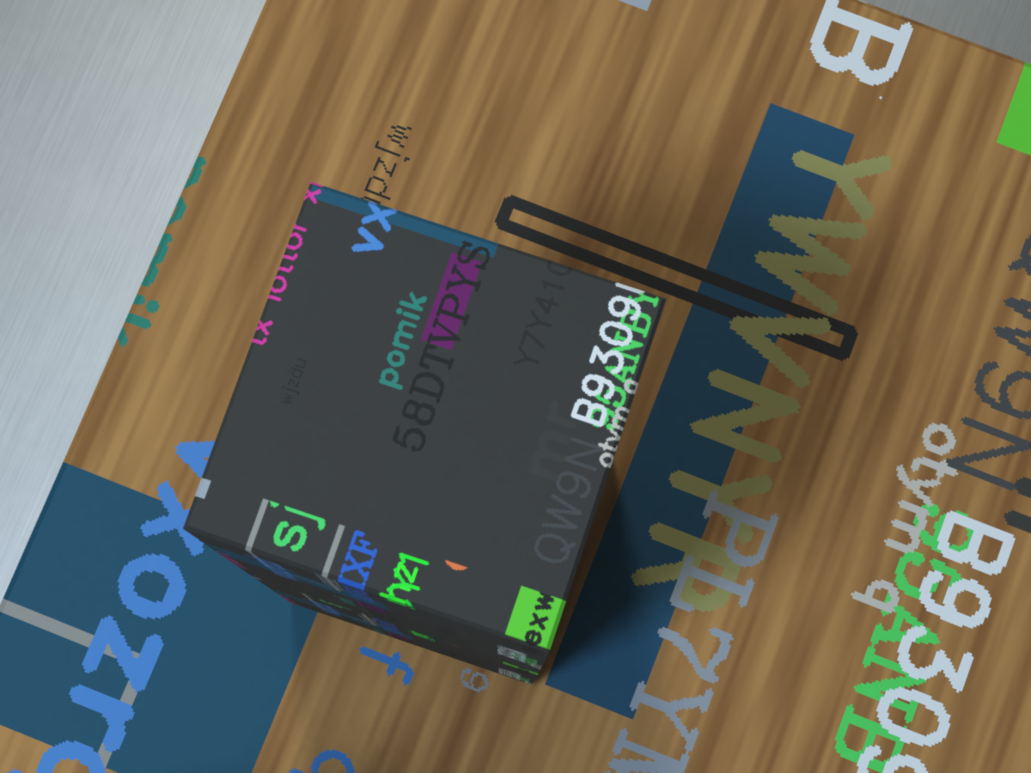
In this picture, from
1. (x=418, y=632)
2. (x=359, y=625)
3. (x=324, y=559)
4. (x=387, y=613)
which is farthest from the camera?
(x=359, y=625)

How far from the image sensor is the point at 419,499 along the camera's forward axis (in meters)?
0.369

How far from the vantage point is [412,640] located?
1.723 ft

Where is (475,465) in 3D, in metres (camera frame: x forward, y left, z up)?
(0.370, 0.007, -0.015)

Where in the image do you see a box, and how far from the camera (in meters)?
[423,431], 0.371 meters

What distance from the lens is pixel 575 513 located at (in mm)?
368

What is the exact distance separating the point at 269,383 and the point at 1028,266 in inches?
11.20

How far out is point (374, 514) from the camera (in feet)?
1.207

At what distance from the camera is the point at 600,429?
37.1 cm

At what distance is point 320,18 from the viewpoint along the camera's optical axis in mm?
589

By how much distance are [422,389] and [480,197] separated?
0.214 m

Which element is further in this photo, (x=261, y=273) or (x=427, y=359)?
(x=261, y=273)

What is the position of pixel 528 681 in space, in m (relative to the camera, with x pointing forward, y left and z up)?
(0.536, -0.004, -0.079)

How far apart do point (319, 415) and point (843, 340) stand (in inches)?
9.48

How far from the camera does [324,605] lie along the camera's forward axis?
0.494 meters

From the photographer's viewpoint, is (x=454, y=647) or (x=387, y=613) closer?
(x=387, y=613)

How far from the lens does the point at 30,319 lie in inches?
55.69

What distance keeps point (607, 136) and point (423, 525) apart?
24.1 centimetres
